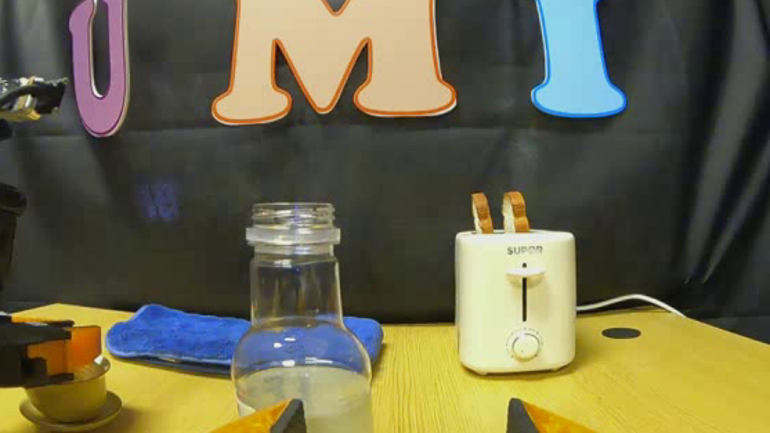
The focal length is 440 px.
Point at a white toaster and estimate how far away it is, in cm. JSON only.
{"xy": [510, 263], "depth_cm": 43.5}
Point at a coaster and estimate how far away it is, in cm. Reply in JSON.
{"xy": [112, 401], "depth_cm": 28.5}
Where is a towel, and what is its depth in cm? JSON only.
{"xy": [173, 339], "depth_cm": 44.9}
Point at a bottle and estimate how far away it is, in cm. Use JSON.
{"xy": [302, 360], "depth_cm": 16.4}
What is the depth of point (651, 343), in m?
0.504
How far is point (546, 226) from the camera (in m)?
0.659
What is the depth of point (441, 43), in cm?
63.4
